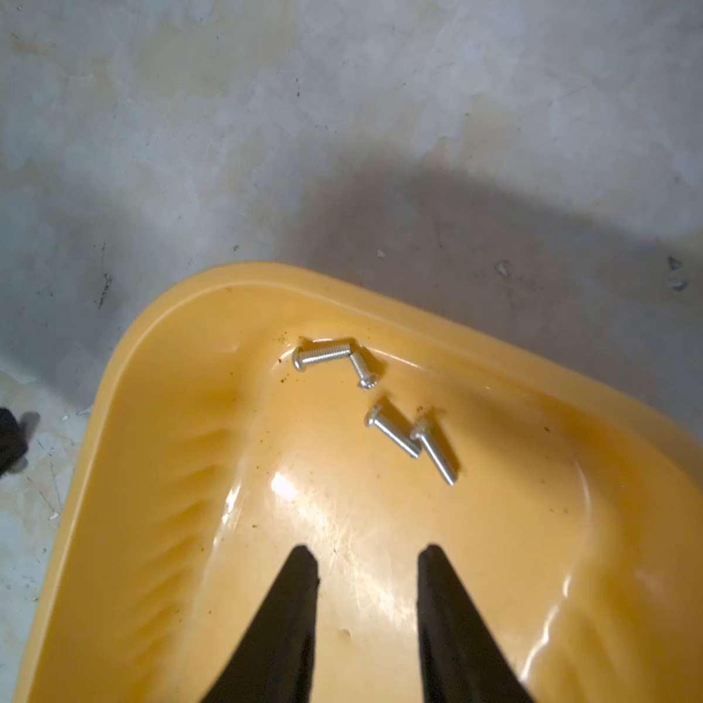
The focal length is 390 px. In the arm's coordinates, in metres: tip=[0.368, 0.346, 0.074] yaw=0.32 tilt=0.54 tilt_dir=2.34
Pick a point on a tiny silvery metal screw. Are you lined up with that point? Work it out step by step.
Tiny silvery metal screw: at (374, 420)
Spot straight below the gripper: (393, 493)
Error right in the picture: about -0.006 m
Error up in the picture: about 0.026 m
Picture right, in the arm's axes = (cos(yaw), sin(yaw)) = (cos(0.32), sin(0.32)) = (0.949, 0.315)
Picture up, in the arm's axes = (-sin(yaw), cos(yaw)) = (-0.315, 0.949)
Move = error right * picture right + error up * picture up = -0.006 * (0.949, 0.315) + 0.026 * (-0.315, 0.949) = (-0.014, 0.023) m
New position = tip + move = (0.368, 0.346) + (-0.014, 0.023) = (0.354, 0.369) m
Length of the move = sqrt((-0.014)^2 + 0.023^2) = 0.027 m
Lined up (within 0.02 m)? 0.027 >= 0.02, so no
